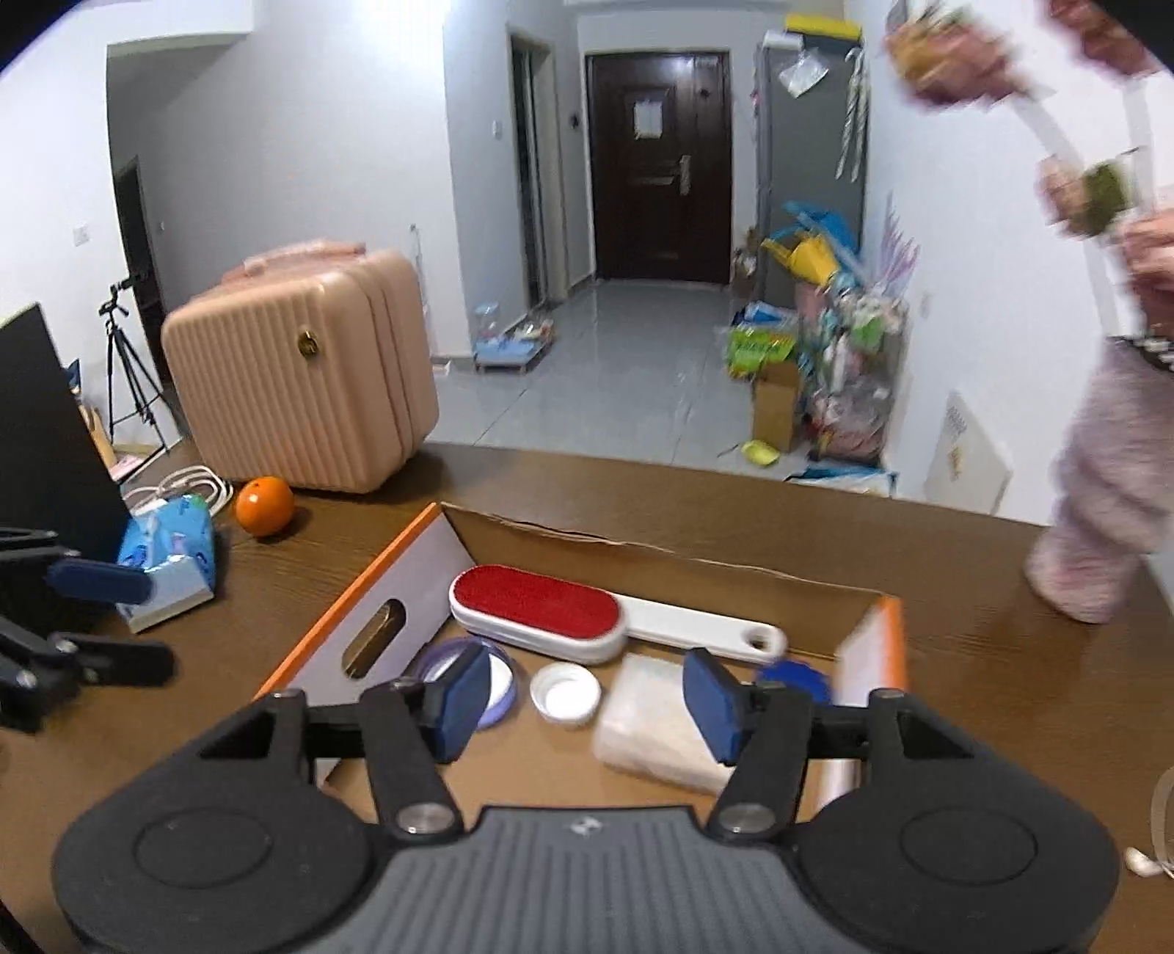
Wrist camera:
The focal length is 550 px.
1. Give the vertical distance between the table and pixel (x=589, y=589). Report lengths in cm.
3.1
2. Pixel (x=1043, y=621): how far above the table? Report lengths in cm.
0.0
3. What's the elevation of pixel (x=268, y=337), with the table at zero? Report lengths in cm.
18.7
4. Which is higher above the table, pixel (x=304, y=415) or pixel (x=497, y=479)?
pixel (x=304, y=415)
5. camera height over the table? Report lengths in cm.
28.6
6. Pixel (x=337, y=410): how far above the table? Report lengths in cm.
10.9
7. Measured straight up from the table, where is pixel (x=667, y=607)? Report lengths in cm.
2.5
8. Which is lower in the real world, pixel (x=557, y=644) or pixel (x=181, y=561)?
pixel (x=557, y=644)
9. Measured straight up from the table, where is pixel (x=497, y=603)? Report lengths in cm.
2.9
